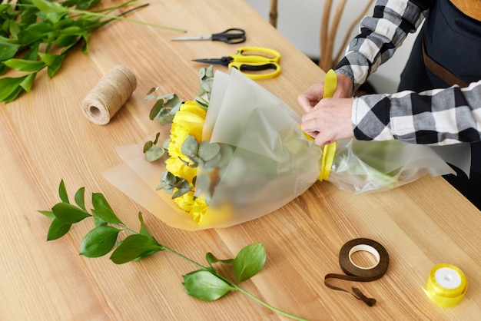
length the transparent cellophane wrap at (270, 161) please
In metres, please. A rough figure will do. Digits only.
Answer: 0.63
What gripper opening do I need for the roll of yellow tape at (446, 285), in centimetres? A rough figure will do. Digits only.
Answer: 6
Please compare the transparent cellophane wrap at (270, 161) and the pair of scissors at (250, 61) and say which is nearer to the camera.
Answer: transparent cellophane wrap
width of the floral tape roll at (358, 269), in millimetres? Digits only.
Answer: 78
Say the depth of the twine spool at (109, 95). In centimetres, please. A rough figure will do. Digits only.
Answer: 155
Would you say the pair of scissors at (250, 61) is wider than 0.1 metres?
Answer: No.
